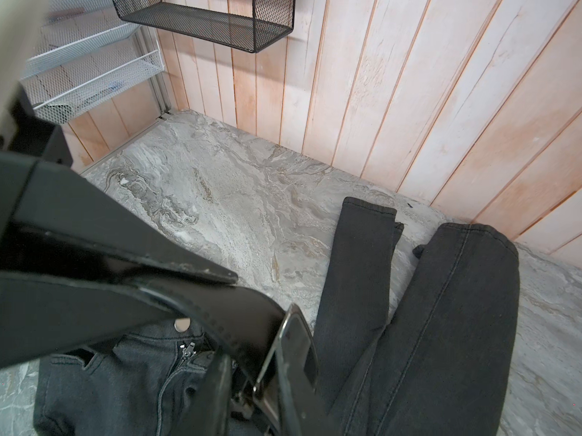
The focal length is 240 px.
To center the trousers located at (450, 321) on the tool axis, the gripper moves 26.9 cm right and 18.7 cm down.
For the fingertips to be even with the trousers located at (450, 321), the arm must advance 18.2 cm.
